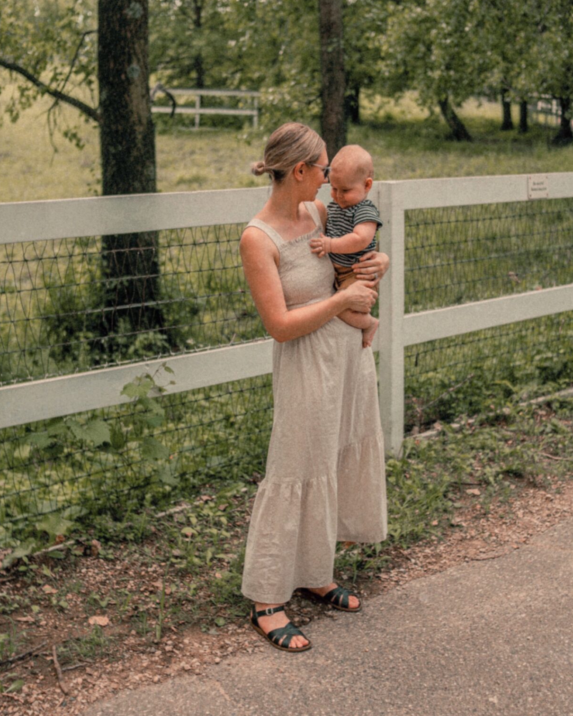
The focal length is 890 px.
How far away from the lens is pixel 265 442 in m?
5.15

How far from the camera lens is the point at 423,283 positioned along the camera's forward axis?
18.5 feet

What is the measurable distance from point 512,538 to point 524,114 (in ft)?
91.6

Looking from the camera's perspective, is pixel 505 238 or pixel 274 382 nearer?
pixel 274 382

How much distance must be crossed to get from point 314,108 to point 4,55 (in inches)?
314

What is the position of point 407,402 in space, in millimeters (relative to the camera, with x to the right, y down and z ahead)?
(776, 285, 5695)

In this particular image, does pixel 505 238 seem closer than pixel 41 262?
No

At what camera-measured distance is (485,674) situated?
3.20m

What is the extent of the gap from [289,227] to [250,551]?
1259mm

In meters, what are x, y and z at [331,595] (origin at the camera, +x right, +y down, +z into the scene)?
(0.19, 0.98, 3.69)

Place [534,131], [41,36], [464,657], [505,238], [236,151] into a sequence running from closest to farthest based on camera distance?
[464,657], [505,238], [41,36], [236,151], [534,131]

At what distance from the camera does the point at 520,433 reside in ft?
18.4

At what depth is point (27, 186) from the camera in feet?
58.2

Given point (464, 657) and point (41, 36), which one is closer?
point (464, 657)

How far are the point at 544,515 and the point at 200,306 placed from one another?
214 cm

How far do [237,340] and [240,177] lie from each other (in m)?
13.0

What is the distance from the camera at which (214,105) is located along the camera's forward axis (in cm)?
3339

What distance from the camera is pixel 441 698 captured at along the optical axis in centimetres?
307

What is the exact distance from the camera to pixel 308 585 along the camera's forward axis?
3564 mm

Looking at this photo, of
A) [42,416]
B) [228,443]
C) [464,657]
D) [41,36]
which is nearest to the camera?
[464,657]

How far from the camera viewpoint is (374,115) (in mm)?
31414

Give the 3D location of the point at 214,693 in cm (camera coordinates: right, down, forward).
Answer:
(-25, 116, 311)

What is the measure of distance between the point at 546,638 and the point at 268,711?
115 cm
